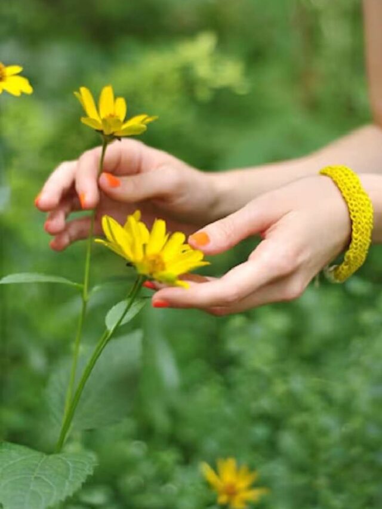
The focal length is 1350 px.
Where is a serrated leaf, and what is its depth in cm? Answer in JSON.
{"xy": [100, 384], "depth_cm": 100.0}
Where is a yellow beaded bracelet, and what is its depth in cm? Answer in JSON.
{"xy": [357, 219], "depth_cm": 99.0}
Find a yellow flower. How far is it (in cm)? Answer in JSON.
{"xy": [151, 249], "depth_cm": 83.9}
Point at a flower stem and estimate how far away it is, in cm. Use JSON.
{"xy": [84, 298], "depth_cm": 90.7}
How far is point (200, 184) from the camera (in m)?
1.110
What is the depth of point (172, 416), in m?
1.452
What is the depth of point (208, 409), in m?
1.410
